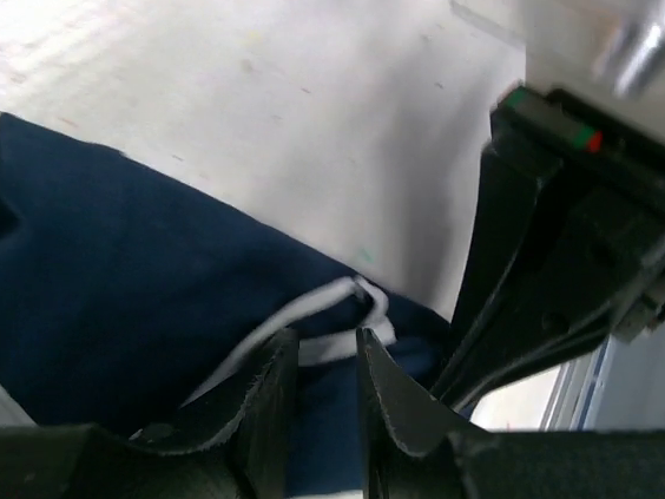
**Question:** Who's closer to the camera, the spot at pixel 447,107 or the spot at pixel 131,140?
A) the spot at pixel 447,107 B) the spot at pixel 131,140
**Answer:** B)

**Question:** Depth reading at the spot at pixel 363,10?
A) 9.4 centimeters B) 17.3 centimeters
**Answer:** B)

**Question:** Tell me how far it is between the spot at pixel 131,140 and the spot at pixel 53,69.
A) 9.3 centimeters B) 19.4 centimeters C) 4.5 centimeters D) 2.2 centimeters
**Answer:** D)

**Question:** From the spot at pixel 540,394, how far is the spot at pixel 471,80?
A) 10.5 centimeters B) 22.3 centimeters
**Answer:** B)

**Question:** Do you think the spot at pixel 540,394 or the spot at pixel 53,69 is closer to the camera?
A) the spot at pixel 53,69 B) the spot at pixel 540,394
**Answer:** A)

**Question:** Find the depth of the spot at pixel 163,19.
A) 21.0 centimeters B) 12.2 centimeters
**Answer:** B)

**Question:** How far is the spot at pixel 471,80 from me, looking through this camera?
A) 6.2 centimeters B) 23.1 centimeters C) 3.2 centimeters D) 12.0 centimeters
**Answer:** B)

**Question:** Find the distance between the spot at pixel 163,19 and the spot at pixel 363,10.
A) 13.8 centimeters B) 8.2 centimeters
**Answer:** B)

